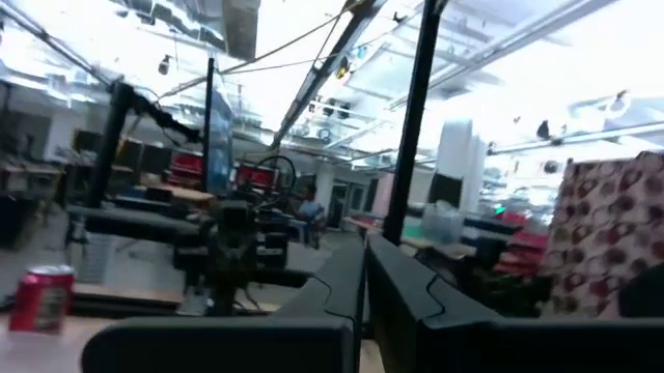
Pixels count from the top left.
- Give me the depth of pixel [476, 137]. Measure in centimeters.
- 428.9 centimeters.
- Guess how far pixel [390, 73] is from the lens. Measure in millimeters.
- Looks like 4086 millimeters.
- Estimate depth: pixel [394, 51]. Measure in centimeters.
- Depth: 364.4 centimeters.
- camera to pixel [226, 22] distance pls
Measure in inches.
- Roughly 138.6 inches from the viewpoint.
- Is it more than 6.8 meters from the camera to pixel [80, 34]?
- no
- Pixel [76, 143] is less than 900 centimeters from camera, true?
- yes
